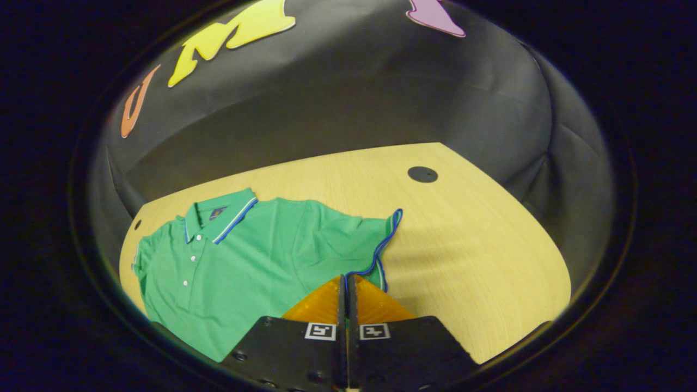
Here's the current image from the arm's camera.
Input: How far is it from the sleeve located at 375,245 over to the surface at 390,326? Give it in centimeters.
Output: The segment joining the sleeve located at 375,245 and the surface at 390,326 has a length of 12.4 cm.
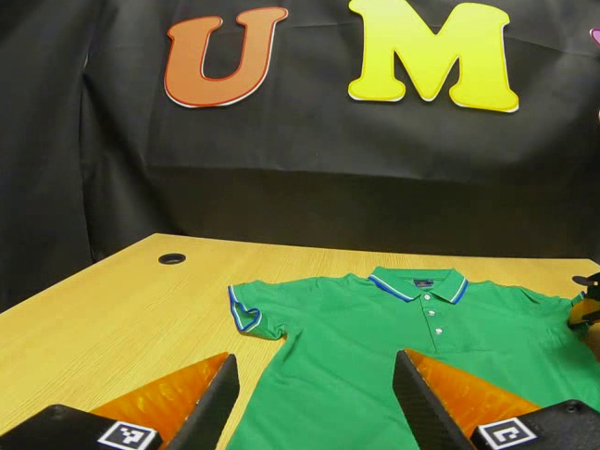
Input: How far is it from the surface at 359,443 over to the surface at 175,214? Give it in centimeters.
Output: The segment joining the surface at 359,443 and the surface at 175,214 has a length of 61.6 cm.
